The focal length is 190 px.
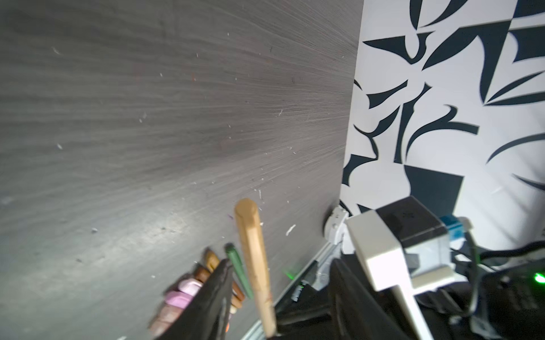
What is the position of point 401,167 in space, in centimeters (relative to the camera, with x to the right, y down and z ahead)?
(36.9, 1.6, 57.5)

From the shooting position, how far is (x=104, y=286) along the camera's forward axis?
0.181m

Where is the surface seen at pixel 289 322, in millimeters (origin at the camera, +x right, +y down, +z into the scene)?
(8, 122, 154)

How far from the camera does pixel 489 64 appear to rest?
0.427 metres

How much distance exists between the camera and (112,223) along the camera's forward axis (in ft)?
0.580

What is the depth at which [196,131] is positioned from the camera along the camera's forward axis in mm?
221

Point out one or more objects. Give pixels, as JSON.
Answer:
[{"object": "tan pen", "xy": [253, 252]}]

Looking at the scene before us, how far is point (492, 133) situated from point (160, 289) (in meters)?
0.706

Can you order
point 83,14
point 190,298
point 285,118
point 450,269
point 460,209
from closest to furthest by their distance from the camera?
point 450,269 → point 83,14 → point 190,298 → point 285,118 → point 460,209

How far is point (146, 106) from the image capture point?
180 mm

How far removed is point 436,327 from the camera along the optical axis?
5.62 inches

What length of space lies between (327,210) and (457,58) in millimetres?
483

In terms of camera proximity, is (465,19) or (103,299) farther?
(465,19)

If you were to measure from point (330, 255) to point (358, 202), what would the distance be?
20.1 cm

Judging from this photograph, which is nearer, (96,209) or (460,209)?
(96,209)

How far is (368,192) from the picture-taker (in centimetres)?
64.9

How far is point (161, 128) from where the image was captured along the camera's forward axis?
7.58 inches

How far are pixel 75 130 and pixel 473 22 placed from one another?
71.8 cm
